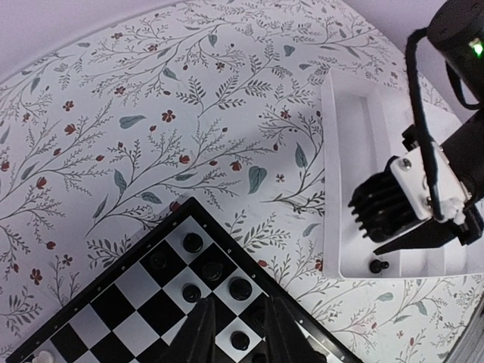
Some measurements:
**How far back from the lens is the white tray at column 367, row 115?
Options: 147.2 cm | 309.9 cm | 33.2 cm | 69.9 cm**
33.2 cm

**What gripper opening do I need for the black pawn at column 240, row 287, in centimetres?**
1.9 cm

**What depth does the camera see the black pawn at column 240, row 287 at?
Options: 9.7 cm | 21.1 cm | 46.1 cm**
21.1 cm

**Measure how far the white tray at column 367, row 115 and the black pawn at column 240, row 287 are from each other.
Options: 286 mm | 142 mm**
286 mm

